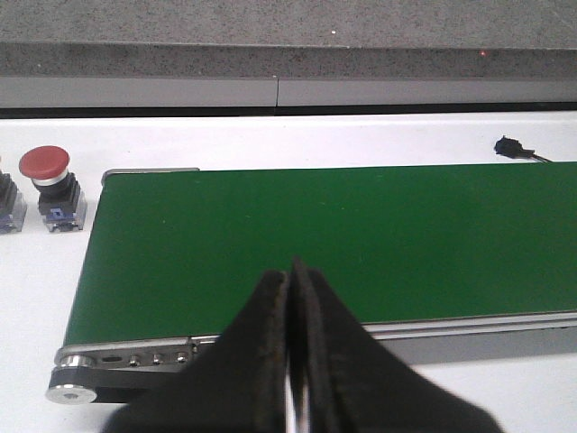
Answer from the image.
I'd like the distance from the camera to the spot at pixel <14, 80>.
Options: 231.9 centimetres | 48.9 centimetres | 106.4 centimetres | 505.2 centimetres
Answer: 48.9 centimetres
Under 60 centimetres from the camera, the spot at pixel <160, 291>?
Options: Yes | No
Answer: Yes
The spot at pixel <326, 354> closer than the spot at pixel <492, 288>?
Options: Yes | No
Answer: Yes
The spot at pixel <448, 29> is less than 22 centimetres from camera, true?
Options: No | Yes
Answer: No
